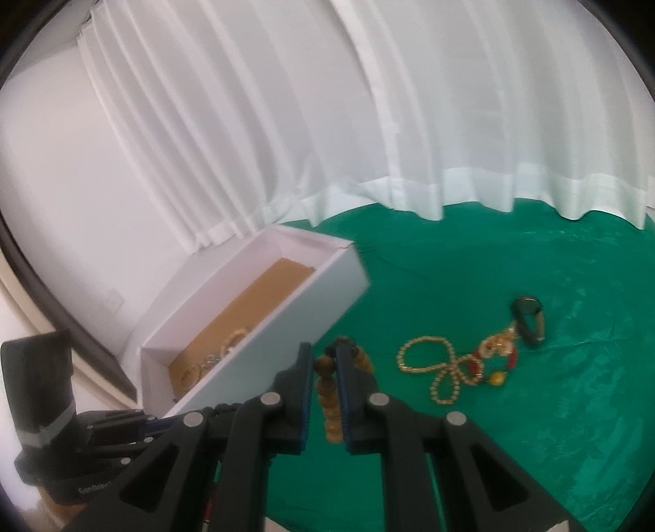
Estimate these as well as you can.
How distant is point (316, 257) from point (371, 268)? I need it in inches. 4.6
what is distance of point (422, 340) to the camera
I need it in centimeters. 33.4
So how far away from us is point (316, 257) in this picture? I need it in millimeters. 520
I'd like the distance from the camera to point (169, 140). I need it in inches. 29.0
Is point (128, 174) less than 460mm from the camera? nope
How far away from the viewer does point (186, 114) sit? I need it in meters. 0.600
